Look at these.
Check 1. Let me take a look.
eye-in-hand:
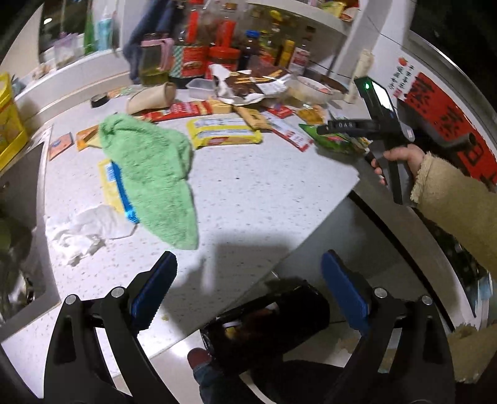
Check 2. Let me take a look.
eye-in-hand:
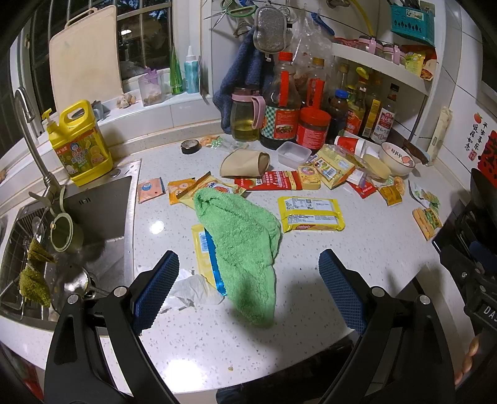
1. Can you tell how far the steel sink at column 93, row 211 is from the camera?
43.0 centimeters
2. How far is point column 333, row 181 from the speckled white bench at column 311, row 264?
20.2 centimeters
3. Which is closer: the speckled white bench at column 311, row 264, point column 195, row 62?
The speckled white bench at column 311, row 264
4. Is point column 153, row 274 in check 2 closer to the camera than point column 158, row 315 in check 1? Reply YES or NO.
YES
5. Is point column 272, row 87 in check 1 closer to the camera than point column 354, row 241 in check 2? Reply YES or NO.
NO
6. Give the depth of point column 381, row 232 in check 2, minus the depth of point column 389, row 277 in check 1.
-8.8 centimeters
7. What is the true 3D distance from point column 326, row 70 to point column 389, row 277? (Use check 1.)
71.1 centimeters
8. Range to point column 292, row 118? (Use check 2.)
42.5 centimeters
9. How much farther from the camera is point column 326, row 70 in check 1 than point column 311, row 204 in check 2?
19.0 centimeters
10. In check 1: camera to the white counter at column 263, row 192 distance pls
25.5 centimeters
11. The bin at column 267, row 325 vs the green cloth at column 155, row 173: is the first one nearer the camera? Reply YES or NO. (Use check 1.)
NO
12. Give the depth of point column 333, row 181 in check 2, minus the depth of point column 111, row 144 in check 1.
18.2 centimeters
